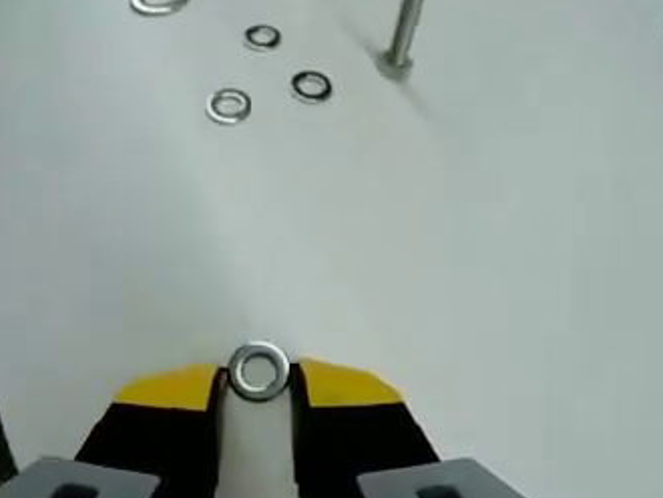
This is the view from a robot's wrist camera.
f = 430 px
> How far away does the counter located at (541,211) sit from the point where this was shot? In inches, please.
About 6.8 inches
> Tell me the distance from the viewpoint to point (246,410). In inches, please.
About 4.9 inches
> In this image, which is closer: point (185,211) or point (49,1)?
Point (185,211)
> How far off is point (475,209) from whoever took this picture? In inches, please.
About 6.6 inches
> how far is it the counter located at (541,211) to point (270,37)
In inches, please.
About 6.0 inches
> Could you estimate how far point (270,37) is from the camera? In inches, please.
About 7.5 inches
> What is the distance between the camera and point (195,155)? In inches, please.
About 6.2 inches
